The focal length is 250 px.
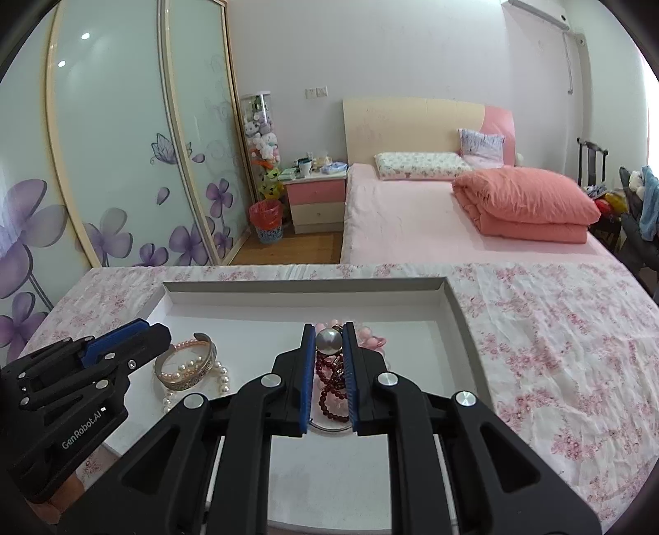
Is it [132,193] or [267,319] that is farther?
[132,193]

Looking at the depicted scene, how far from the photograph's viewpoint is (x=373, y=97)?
63.68 inches

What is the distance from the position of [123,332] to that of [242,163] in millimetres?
2163

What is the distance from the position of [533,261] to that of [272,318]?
3.219 feet

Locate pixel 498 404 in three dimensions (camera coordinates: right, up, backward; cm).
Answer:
(13.2, -10.7, -14.3)

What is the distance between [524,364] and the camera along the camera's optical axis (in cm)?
16.4

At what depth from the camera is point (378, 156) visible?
1.74 m

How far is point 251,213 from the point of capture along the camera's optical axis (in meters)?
1.87

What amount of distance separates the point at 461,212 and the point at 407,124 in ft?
3.35

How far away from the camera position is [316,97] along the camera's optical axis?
1.70 meters

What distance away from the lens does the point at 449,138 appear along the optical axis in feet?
5.50

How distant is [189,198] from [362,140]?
132.7 cm

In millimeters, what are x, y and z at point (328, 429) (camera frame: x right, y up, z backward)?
(0, -114, -153)

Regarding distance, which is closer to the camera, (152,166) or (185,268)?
(185,268)

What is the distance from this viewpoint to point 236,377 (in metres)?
0.20

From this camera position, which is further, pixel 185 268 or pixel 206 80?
pixel 206 80

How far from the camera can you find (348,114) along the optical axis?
1.70 m

